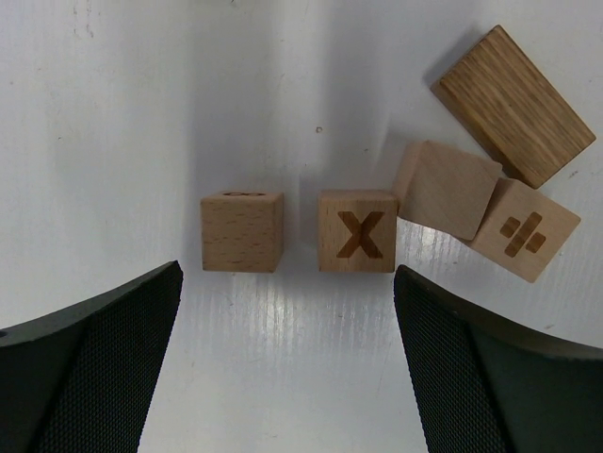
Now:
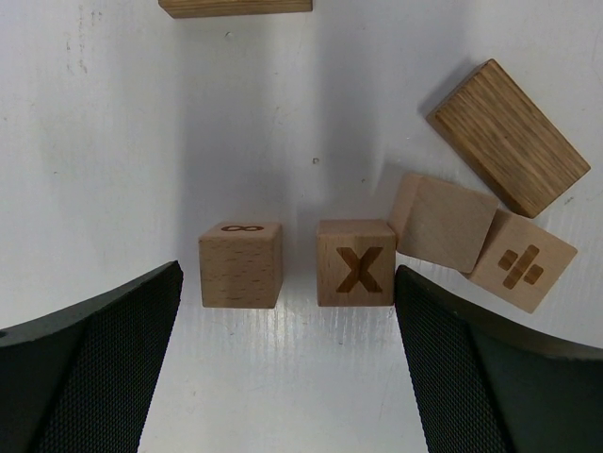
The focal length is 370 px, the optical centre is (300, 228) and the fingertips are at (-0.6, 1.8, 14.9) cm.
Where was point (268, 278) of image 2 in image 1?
[268, 241]
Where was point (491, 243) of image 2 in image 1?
[493, 209]
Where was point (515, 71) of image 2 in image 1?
[522, 39]
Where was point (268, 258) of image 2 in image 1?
[270, 221]
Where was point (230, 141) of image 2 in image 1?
[234, 109]
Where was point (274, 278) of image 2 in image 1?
[275, 242]
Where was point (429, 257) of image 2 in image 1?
[430, 223]
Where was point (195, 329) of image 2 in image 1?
[195, 298]
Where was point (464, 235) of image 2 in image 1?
[467, 201]
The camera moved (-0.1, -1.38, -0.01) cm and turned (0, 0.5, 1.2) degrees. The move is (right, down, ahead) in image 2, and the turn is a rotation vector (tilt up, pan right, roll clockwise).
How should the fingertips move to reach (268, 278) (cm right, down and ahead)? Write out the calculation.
Match in image 1: (268, 241)
Lens distortion: small
Corrected for the turn = (268, 241) rotated by (0, -0.5, -1.2) degrees = (265, 242)
Disparity in y = 242 - 278 = -36 px
Pixels from centre = 242 - 228 = 14 px
Depth = (focal length * move down - pixels from centre * move ahead) / disparity = (370 * (-1.38) - 14 * (-0.01)) / (-36) = (-510.6 - (-0.14)) / (-36) = -510.46 / (-36) = 14.2 cm
Right of the camera = (x - centre x) * depth / focal length = (268 - 300) * 14.2 / 370 = -1.2 cm
Down from the camera = (y - centre y) * depth / focal length = (278 - 228) * 14.2 / 370 = 1.9 cm
From the fingertips = (right, down, depth) - fingertips = (-1.2, 1.9, 14.2) - (-0.6, 1.8, 14.9) = (-0.6, 0.1, -0.7) cm
Between the fingers? yes
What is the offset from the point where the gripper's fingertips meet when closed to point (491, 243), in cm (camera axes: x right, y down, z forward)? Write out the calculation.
Match in image 1: (493, 209)
Lens distortion: small
Corrected for the turn = (493, 209) rotated by (0, -0.5, -1.2) degrees = (488, 205)
Disparity in y = 205 - 243 = -38 px
Pixels from centre = 205 - 228 = -23 px
Depth = (focal length * move down - pixels from centre * move ahead) / disparity = (370 * (-1.38) - (-23) * (-0.01)) / (-38) = (-510.6 - 0.23) / (-38) = -510.83 / (-38) = 13.4 cm
Right of the camera = (x - centre x) * depth / focal length = (491 - 300) * 13.4 / 370 = 6.9 cm
Down from the camera = (y - centre y) * depth / focal length = (243 - 228) * 13.4 / 370 = 0.5 cm
From the fingertips = (right, down, depth) - fingertips = (6.9, 0.5, 13.4) - (-0.6, 1.8, 14.9) = (7.5, -1.3, -1.5) cm
Between the fingers? no
